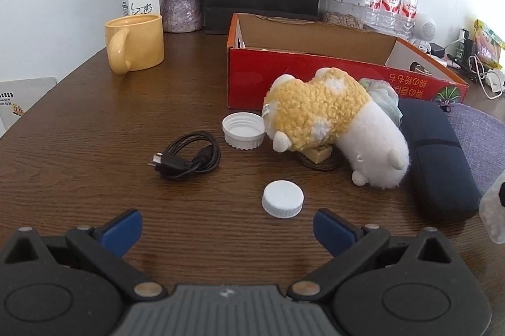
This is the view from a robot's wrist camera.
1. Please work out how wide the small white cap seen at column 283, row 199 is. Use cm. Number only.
3.0
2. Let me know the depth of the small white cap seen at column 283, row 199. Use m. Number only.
0.184
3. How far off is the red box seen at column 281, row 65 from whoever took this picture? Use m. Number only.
0.262
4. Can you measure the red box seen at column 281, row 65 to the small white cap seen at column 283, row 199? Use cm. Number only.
14.3
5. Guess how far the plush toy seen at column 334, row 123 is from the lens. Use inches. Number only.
7.9
